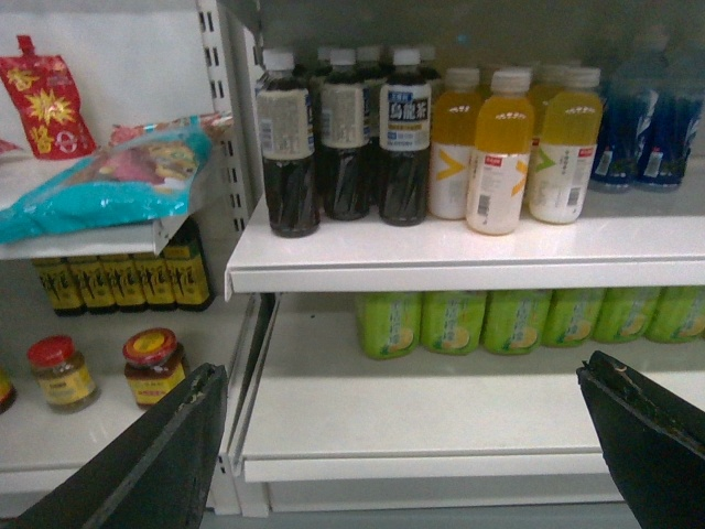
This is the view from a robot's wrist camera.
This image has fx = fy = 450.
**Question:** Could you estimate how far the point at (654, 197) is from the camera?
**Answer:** Roughly 659mm.

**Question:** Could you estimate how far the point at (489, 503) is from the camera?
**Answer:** Roughly 696mm.

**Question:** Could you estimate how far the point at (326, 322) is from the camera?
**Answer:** Roughly 835mm.

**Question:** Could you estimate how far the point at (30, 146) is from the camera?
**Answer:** Roughly 702mm.

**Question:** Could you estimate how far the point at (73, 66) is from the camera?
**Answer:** Roughly 699mm.

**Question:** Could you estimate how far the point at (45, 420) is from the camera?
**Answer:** Roughly 646mm.

